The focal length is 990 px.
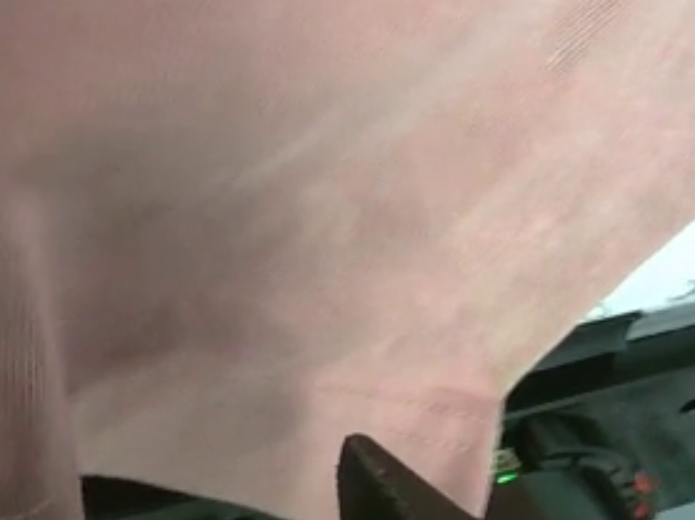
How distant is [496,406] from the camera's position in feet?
0.627

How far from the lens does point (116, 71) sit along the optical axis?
0.104m

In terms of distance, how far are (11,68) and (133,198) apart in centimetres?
2.4

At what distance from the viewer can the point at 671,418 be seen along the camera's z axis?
23.0cm

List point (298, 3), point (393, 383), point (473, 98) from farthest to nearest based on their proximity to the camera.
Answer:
1. point (393, 383)
2. point (473, 98)
3. point (298, 3)

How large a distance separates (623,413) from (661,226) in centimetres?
6.0

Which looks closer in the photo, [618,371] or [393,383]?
[393,383]

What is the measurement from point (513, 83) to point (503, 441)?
0.266 feet

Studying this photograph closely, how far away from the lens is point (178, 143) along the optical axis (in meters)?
0.113

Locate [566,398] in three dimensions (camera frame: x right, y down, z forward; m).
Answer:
(0.042, 0.027, 0.199)

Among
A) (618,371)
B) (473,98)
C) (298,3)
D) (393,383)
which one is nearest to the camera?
(298,3)

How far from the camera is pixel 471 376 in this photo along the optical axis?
7.19 inches

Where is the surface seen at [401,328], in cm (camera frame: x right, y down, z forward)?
(0.8, 1.1, 16.2)

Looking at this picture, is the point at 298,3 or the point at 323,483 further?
the point at 323,483

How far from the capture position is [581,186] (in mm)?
156

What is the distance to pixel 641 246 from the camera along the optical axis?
17.4cm

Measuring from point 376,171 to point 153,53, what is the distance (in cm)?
4.1

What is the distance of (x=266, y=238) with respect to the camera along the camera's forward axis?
0.135m

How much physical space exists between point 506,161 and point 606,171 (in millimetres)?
19

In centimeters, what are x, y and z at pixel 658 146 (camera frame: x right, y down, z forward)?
(4.5, -1.7, 15.7)

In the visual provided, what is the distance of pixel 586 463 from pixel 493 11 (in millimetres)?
103

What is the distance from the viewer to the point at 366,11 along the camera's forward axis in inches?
4.55

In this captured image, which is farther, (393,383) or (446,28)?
(393,383)
